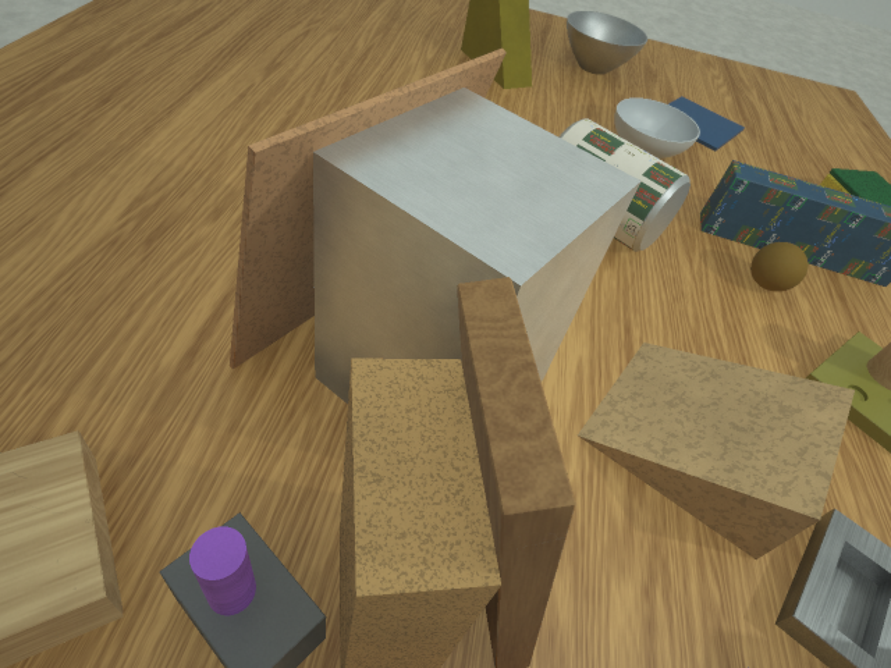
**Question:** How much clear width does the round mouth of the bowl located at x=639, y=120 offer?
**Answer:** 9.1 cm

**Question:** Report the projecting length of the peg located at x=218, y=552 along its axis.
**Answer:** 4.3 cm

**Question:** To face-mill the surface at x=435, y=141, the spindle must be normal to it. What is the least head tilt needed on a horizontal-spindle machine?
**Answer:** 90 degrees

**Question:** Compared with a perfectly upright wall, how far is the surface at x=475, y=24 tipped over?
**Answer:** 0 degrees

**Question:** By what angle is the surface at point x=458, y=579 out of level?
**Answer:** 0 degrees

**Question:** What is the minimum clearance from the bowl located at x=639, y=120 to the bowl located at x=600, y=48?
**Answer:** 10.1 cm

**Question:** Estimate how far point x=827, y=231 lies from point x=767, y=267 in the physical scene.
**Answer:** 9.0 cm

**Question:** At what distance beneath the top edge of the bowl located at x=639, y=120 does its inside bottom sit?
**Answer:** 2.8 cm

